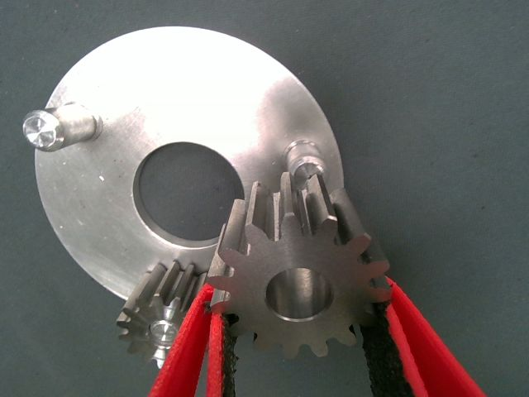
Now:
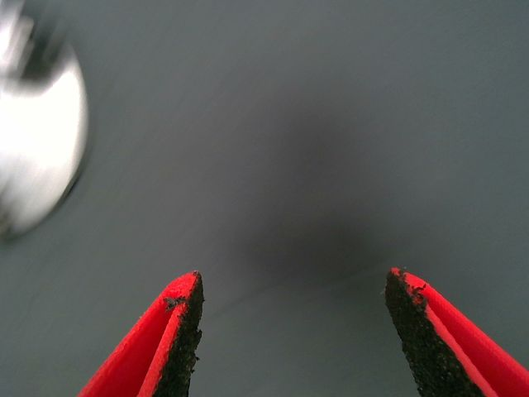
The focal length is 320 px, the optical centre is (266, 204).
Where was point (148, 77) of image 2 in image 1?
[419, 189]
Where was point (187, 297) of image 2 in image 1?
on the gripper
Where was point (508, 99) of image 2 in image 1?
out of view
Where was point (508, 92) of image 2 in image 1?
out of view
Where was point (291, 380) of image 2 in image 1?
out of view
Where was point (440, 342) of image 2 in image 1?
on the gripper
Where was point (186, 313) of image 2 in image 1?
on the gripper
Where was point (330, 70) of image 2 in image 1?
out of view
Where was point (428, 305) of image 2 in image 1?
on the gripper
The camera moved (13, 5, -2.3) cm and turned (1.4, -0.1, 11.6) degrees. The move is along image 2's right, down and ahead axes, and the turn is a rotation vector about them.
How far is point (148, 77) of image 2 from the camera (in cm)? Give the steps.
Same point in image 1: (419, 189)
Lens distortion: small
Without the rotation = (419, 189) rotated by (-1.4, 0.1, -11.6) degrees = (414, 166)
Disparity in x = 414 - 148 = 266 px
Pixels from centre = 414 - 266 = 148 px
Depth = (focal length * move right - pixels from centre * move ahead) / disparity = (320 * 13 - 148 * (-2.3)) / 266 = (4160 - (-340.4)) / 266 = 4500.4 / 266 = 16.9 cm
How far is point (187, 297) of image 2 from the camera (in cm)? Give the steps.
Same point in image 1: it moves with the camera, so can't triangulate
Depth by eye ≈ 8.0 cm
